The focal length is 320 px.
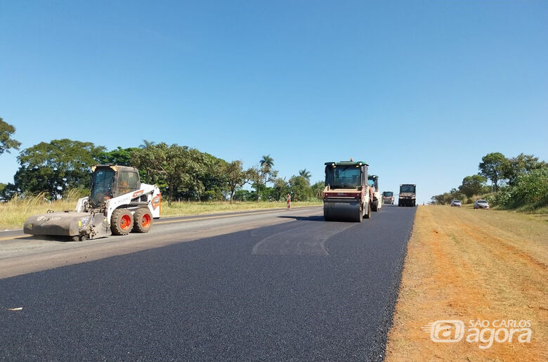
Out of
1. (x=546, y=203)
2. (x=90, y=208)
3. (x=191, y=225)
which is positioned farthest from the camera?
(x=546, y=203)

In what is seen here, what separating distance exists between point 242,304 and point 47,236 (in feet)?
31.1

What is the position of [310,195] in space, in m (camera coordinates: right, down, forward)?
(8.53, 3.48, 75.44)

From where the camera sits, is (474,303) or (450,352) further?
(474,303)

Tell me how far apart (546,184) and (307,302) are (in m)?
32.7

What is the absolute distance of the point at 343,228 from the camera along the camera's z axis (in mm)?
13258

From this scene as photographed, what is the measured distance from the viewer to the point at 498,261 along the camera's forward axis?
23.7 feet

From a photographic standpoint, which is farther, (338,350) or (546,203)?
(546,203)

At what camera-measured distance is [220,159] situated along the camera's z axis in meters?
66.2

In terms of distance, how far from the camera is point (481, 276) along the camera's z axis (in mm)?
5945

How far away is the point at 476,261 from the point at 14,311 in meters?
8.54

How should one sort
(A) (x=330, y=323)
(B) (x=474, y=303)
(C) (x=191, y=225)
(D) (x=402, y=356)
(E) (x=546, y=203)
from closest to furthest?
(D) (x=402, y=356), (A) (x=330, y=323), (B) (x=474, y=303), (C) (x=191, y=225), (E) (x=546, y=203)

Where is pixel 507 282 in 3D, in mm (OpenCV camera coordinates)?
(4076, 1765, 5582)

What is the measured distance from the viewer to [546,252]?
8438 mm

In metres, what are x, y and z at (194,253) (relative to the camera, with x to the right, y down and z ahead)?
(-1.91, 1.75, 7.72)

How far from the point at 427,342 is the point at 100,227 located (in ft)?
32.1

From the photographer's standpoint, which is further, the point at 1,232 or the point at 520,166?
the point at 520,166

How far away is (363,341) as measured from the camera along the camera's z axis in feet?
10.8

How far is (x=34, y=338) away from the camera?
3.30 metres

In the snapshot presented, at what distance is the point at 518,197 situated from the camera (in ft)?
103

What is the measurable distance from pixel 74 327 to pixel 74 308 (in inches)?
25.3

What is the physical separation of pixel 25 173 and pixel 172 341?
54.6 m

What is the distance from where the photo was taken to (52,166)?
46281mm
